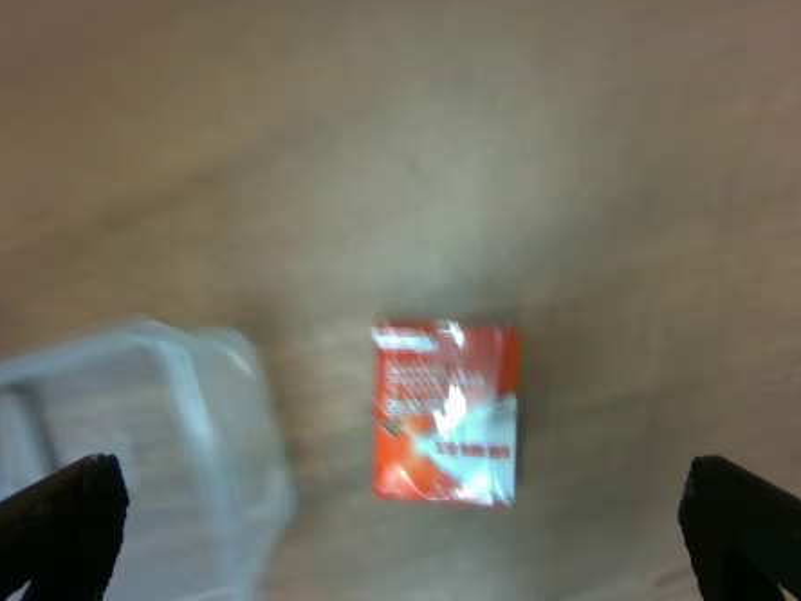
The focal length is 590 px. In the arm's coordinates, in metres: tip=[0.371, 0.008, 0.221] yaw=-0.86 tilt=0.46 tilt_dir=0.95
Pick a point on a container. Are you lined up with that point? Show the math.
Container: pixel (145, 394)
Where the gripper would land: (443, 351)
Gap right in the image ≈ -0.175 m
Gap up in the image ≈ -0.033 m
Image right, in the arm's axes = (cos(yaw), sin(yaw)) = (cos(-0.86), sin(-0.86)) = (0.652, -0.758)
Image up, in the arm's axes = (-sin(yaw), cos(yaw)) = (0.758, 0.652)
Move = gap right × image right + gap up × image up = -0.175 × (0.652, -0.758) + (-0.033) × (0.758, 0.652) = (-0.139, 0.111) m
Goal = tip + move = (0.371, 0.008) + (-0.139, 0.111) = (0.232, 0.119) m
Length of the move = √((-0.139)² + 0.111²) = 0.178 m
Lined up (within 0.02 m)? 0.178 ≥ 0.02, so no
